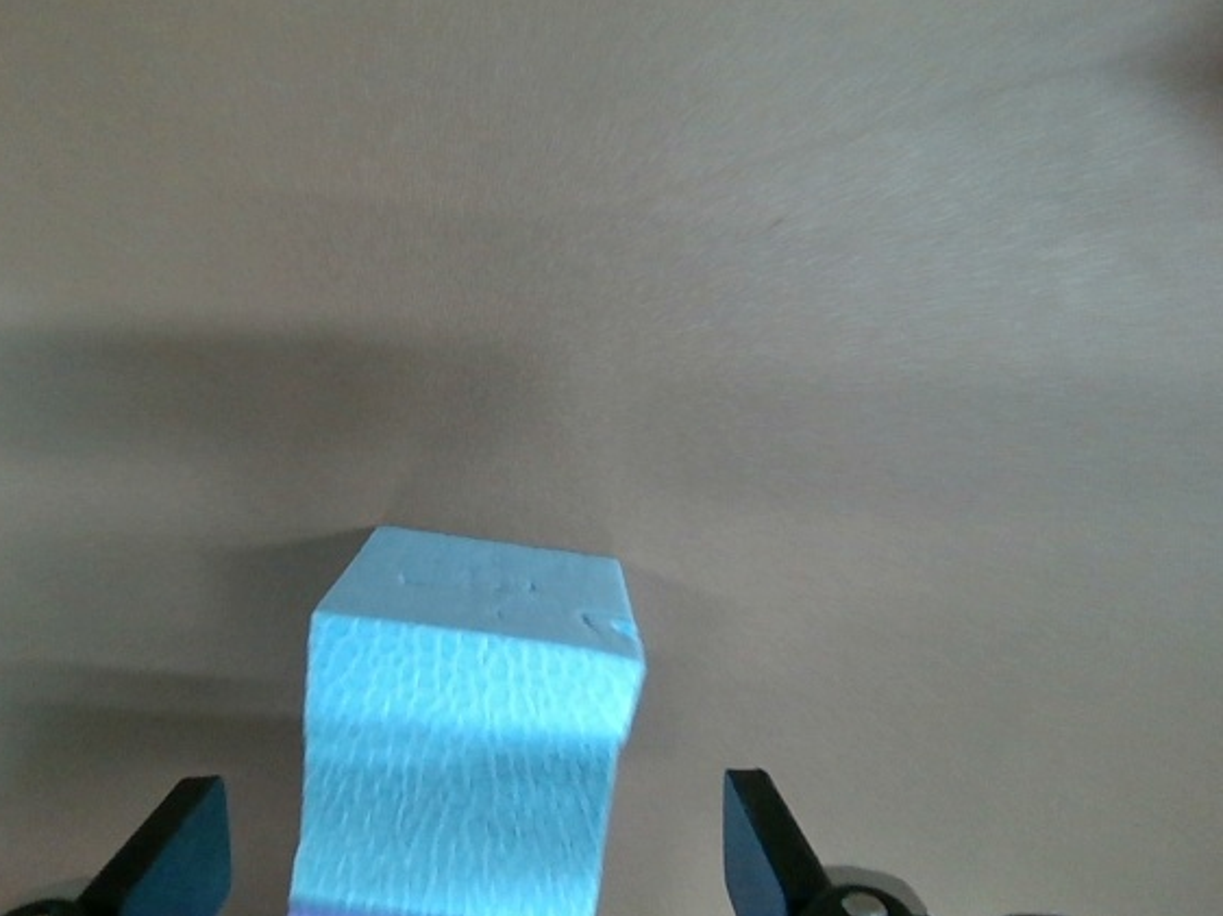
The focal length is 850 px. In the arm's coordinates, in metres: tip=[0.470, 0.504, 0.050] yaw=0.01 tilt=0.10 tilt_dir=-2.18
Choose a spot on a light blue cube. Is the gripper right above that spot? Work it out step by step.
Light blue cube: pixel (473, 719)
Where the gripper would land: (476, 788)
Offset right in the image: about 0.001 m
Offset up in the image: about 0.021 m
Image right, in the arm's axes = (cos(yaw), sin(yaw)) = (cos(0.01), sin(0.01)) = (1.000, 0.010)
Image up, in the arm's axes = (-sin(yaw), cos(yaw)) = (-0.010, 1.000)
Move = offset right * image right + offset up * image up = 0.001 * (1.000, 0.010) + 0.021 * (-0.010, 1.000) = (0.001, 0.021) m
New position = tip + move = (0.470, 0.504) + (0.001, 0.021) = (0.471, 0.525) m
Length of the move = sqrt(0.001^2 + 0.021^2) = 0.021 m
Lined up (within 0.02 m)? 0.021 >= 0.02, so no
